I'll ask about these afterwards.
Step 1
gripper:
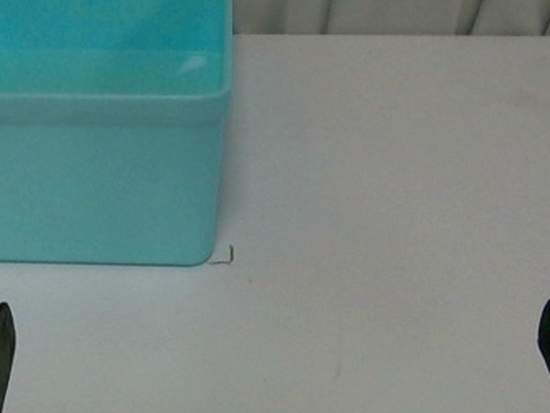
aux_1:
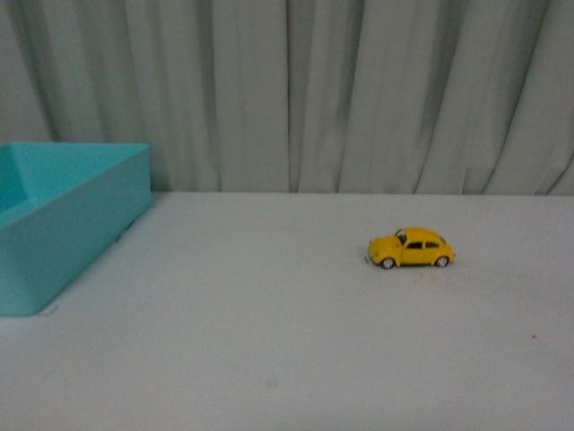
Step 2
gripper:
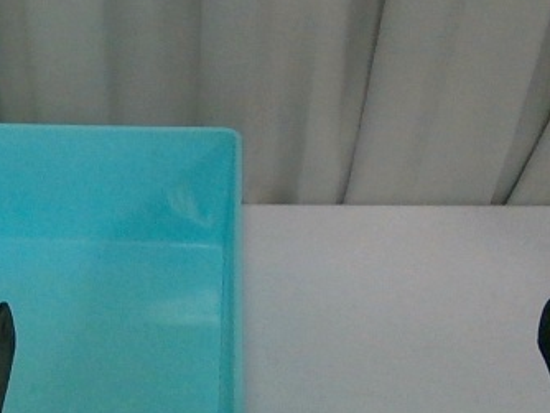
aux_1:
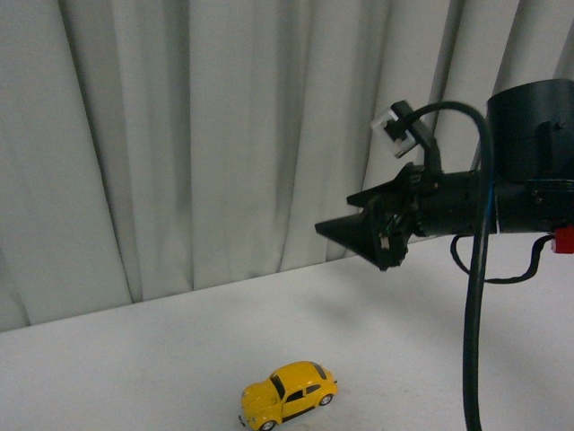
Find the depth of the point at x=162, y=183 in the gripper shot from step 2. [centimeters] 48.0 cm
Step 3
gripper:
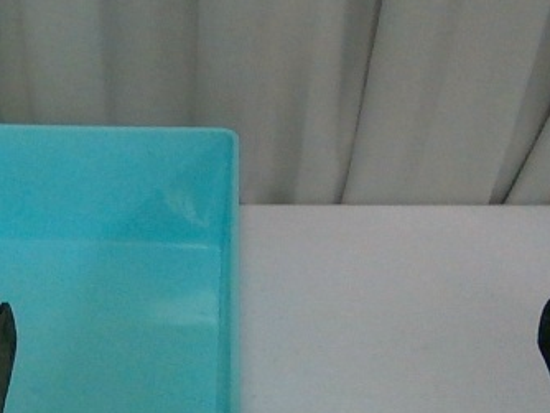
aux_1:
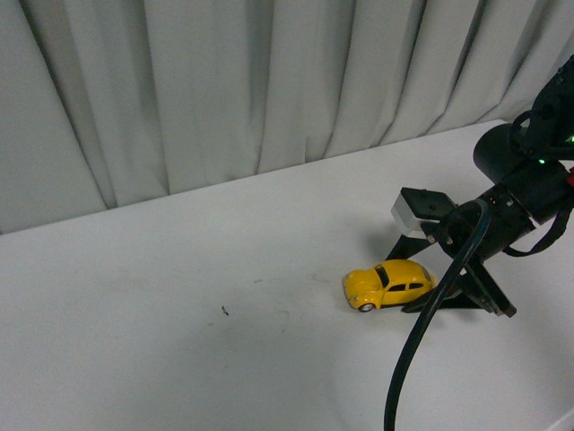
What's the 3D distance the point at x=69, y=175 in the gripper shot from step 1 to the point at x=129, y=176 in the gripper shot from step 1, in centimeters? 2.9 cm
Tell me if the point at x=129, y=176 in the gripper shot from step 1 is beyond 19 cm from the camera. Yep
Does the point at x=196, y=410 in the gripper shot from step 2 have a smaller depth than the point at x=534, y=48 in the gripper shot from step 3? Yep
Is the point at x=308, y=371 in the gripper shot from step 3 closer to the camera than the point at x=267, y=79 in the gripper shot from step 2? Yep
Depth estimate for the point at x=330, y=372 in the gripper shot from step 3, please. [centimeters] 42.9 cm
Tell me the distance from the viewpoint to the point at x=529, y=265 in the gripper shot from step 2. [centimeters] 53.8 cm
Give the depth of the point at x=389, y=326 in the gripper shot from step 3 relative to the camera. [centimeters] 46.8 cm
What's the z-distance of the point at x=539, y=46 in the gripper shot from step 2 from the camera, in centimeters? 50.0 cm
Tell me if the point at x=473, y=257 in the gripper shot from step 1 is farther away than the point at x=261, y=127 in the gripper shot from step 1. Nope
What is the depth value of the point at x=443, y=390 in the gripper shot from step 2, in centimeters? 42.7 cm
